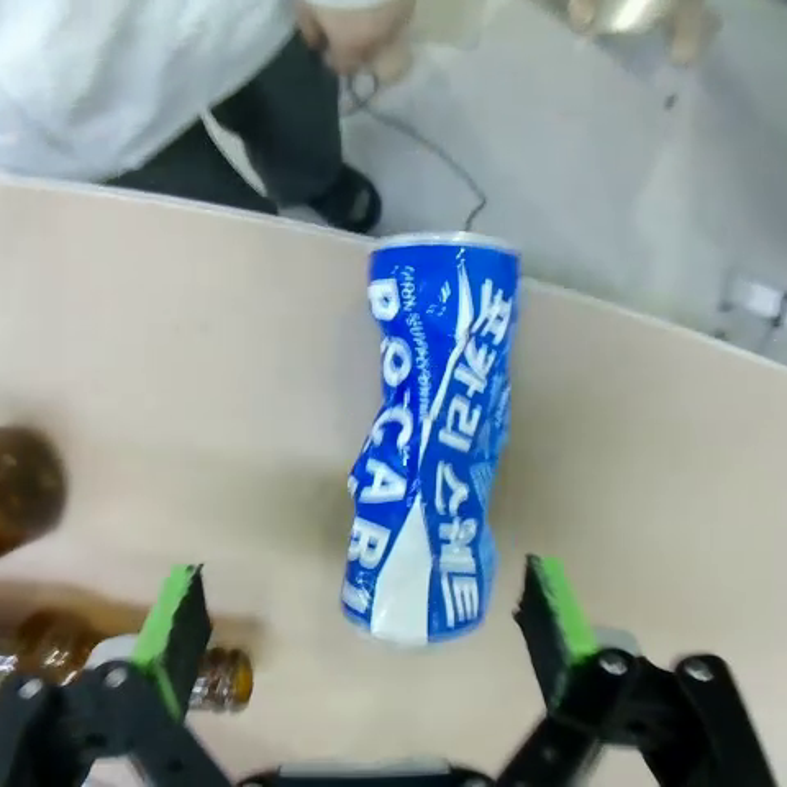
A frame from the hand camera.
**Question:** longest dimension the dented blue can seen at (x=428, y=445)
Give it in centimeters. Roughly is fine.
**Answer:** 13 cm, roughly.

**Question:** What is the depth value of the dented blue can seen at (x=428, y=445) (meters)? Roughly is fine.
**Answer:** Maybe 0.18 m.

